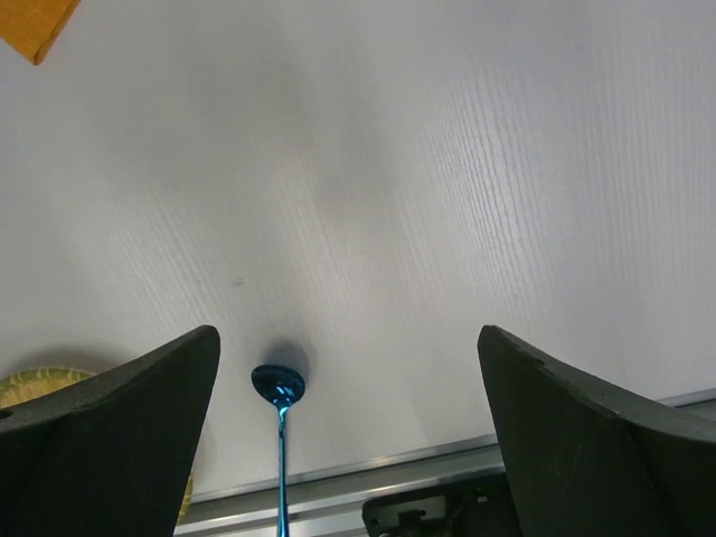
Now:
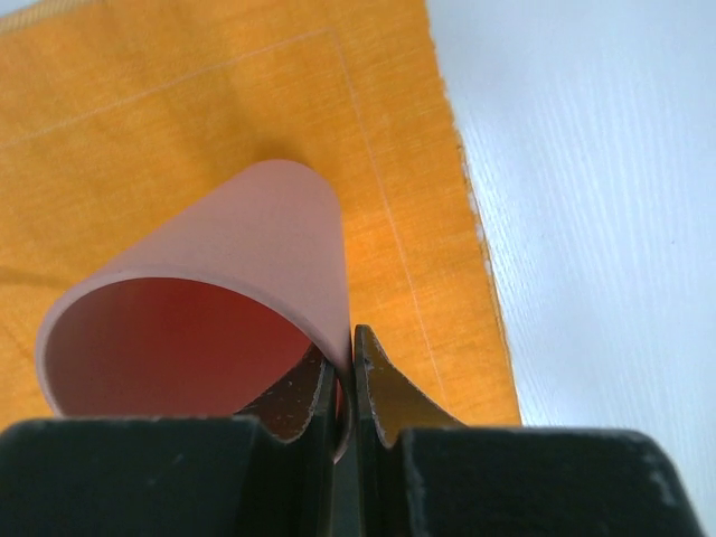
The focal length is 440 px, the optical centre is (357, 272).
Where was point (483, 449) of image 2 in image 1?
on the gripper
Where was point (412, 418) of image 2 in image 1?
on the gripper
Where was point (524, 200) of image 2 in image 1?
out of view
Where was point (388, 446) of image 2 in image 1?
on the gripper
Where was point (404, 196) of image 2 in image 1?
out of view
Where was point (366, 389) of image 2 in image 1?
on the gripper
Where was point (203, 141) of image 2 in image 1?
out of view
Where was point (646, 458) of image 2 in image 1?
on the gripper
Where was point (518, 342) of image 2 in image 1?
out of view
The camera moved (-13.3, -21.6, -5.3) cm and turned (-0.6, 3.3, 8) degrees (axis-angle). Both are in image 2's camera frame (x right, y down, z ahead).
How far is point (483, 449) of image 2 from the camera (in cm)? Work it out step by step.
Match in image 1: it moves with the camera, so can't triangulate
Depth ≈ 3.3 cm
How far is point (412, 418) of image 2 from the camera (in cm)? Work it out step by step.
Match in image 1: it moves with the camera, so can't triangulate
Depth ≈ 7.5 cm
